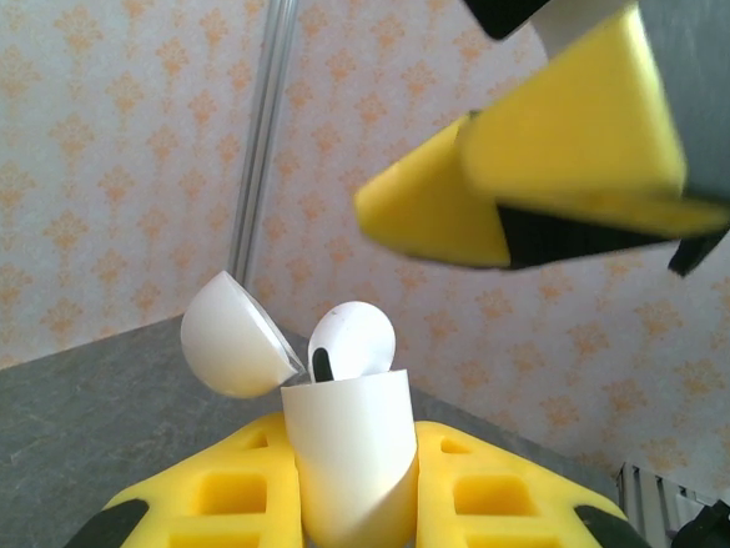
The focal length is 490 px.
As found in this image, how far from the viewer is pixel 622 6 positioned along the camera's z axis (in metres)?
0.159

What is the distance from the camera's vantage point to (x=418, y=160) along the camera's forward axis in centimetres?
16.6

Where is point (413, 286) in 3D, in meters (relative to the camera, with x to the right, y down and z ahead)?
(0.081, 0.021, 0.819)

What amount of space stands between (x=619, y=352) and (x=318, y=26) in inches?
27.36

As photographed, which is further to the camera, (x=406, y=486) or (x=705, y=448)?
(x=705, y=448)

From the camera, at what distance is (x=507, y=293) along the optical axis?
2.472 ft

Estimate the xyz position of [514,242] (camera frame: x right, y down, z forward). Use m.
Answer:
(0.055, -0.012, 0.182)

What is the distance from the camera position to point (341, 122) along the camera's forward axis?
0.830 m

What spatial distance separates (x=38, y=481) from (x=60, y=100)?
1.391 ft

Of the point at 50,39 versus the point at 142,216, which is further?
the point at 142,216

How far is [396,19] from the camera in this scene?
0.760m

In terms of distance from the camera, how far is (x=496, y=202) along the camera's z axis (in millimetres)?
178

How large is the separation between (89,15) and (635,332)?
0.813 meters

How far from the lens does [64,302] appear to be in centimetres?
66.4

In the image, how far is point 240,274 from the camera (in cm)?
95.0

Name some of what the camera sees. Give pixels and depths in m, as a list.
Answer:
- open charging case (348, 447): 0.070 m

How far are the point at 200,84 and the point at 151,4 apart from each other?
0.134 m
